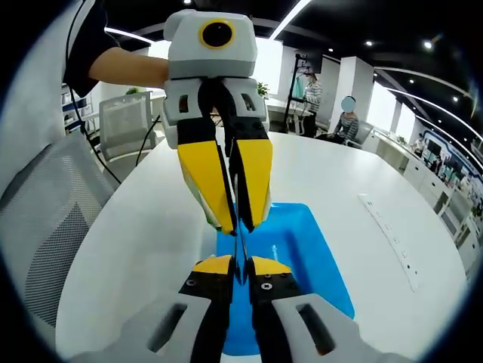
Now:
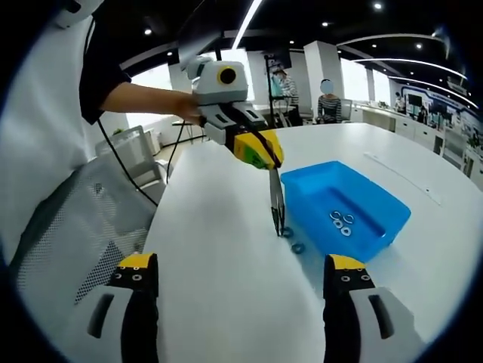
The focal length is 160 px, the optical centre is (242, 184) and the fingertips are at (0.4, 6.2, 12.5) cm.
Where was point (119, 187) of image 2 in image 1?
[86, 165]
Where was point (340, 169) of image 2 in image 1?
[304, 218]
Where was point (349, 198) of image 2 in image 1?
[300, 253]
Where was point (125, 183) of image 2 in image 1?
[92, 161]
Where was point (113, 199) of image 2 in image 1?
[80, 173]
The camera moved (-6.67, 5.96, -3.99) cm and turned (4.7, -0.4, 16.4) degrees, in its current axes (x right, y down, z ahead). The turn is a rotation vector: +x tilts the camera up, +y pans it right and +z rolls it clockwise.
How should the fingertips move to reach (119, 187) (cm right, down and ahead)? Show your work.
In image 1: (86, 165)
Lens distortion: too large to triangulate
Depth by eye: about 23.3 cm
Right of the camera: about -23.0 cm
Down from the camera: about 0.6 cm
Offset = (right, down, depth) - fingertips = (-23.0, 0.6, 23.3) - (0.4, 6.2, 12.5) = (-23.4, -5.6, 10.8) cm
Between the fingers? no
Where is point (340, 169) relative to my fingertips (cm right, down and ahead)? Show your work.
In image 1: (304, 218)
Lens distortion: too large to triangulate
Depth by eye: about 24.0 cm
Right of the camera: about 17.1 cm
Down from the camera: about -2.6 cm
Offset = (right, down, depth) - fingertips = (17.1, -2.6, 24.0) - (0.4, 6.2, 12.5) = (16.7, -8.8, 11.5) cm
Between the fingers? no
